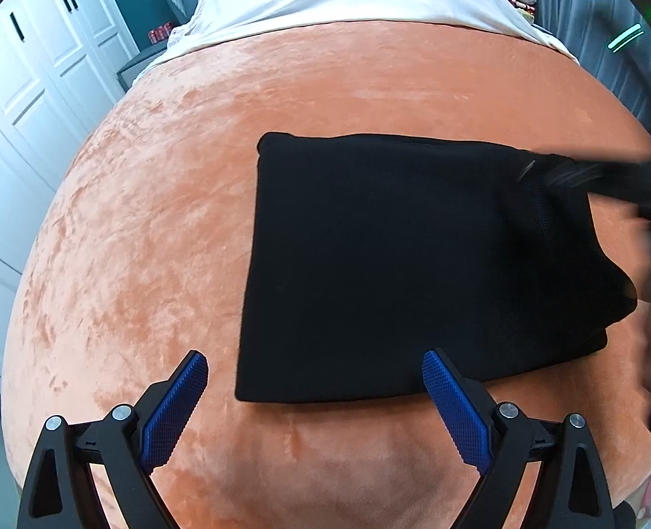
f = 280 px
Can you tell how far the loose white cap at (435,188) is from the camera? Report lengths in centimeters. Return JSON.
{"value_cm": null}

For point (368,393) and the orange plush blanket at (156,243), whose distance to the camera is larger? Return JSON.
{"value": "orange plush blanket at (156,243)"}

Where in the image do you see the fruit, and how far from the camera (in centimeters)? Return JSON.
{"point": null, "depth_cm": null}

